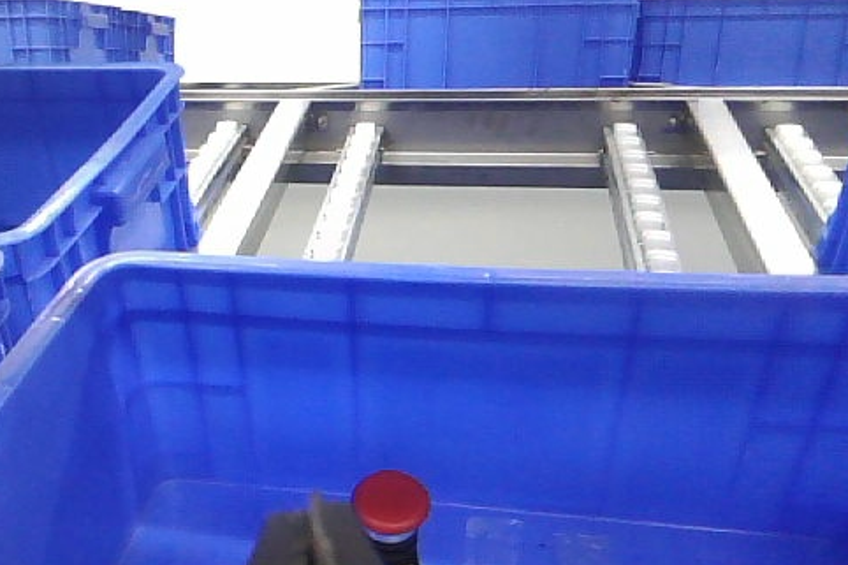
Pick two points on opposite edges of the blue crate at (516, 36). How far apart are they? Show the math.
True size: about 40.1 cm
Edge pixels: (363, 39), (634, 33)
Size in the image = sqrt((634 - 363)^2 + (39 - 33)^2) = 271 px
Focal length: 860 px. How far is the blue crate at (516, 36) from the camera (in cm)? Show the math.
Depth = focal length * true size / size in the image = 860 * 40.1 / 271 = 127.3 cm
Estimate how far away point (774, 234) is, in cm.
71.5
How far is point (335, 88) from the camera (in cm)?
107.9
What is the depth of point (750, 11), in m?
1.47
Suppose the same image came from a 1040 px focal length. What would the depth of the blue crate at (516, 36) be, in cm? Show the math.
Depth = focal length * true size / size in the image = 1040 * 40.1 / 271 = 153.9 cm
